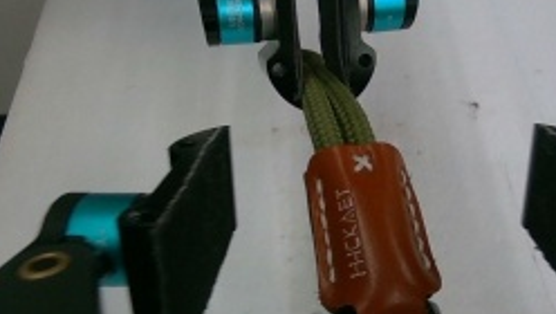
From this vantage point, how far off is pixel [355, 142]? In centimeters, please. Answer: Approx. 10.4 cm
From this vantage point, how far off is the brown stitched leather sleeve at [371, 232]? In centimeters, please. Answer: Approx. 8.9 cm
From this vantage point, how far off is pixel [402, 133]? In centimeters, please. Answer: Approx. 26.5 cm
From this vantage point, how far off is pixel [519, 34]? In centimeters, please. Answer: Approx. 31.1 cm
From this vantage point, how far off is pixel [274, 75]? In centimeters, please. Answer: Approx. 12.6 cm
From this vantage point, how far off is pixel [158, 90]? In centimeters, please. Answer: Approx. 28.0 cm
